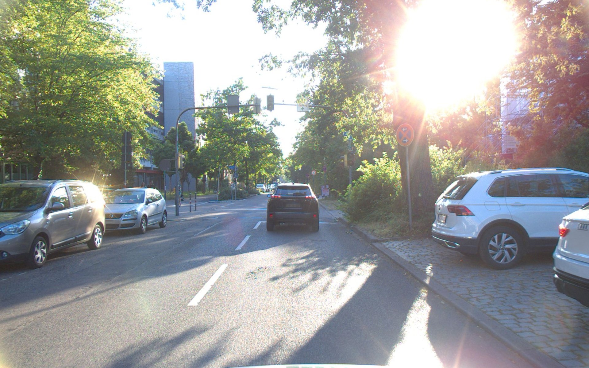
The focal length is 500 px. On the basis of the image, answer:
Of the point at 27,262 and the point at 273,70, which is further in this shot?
the point at 273,70

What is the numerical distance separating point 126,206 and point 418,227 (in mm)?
9402

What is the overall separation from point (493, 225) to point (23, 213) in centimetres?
871

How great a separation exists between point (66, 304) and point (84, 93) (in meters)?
18.7

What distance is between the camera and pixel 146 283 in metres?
7.89

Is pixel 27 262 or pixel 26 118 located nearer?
pixel 27 262

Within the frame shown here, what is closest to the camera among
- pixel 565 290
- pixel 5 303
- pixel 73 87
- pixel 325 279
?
pixel 565 290

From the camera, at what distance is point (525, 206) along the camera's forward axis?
850 cm

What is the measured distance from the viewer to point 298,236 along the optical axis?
15.2 metres

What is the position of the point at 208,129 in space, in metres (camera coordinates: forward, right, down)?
(54.54, -9.98, -5.45)

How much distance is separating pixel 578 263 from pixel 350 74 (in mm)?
9731

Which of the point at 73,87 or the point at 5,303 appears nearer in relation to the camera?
the point at 5,303

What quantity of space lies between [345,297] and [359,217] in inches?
464

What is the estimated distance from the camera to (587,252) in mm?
4677

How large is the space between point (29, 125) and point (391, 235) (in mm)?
14654

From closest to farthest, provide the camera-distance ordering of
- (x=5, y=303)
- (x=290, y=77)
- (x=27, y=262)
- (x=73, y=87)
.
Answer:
(x=5, y=303), (x=27, y=262), (x=290, y=77), (x=73, y=87)

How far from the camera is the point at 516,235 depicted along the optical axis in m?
7.96

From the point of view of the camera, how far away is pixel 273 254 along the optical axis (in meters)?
11.2

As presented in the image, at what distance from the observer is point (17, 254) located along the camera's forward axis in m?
9.01

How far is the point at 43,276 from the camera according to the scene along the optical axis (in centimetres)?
904

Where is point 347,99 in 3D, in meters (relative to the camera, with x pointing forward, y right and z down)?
(12.54, 1.22, -1.98)

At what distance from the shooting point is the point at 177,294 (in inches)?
277

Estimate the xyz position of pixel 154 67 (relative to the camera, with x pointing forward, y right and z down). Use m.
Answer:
(24.27, -7.08, -5.31)
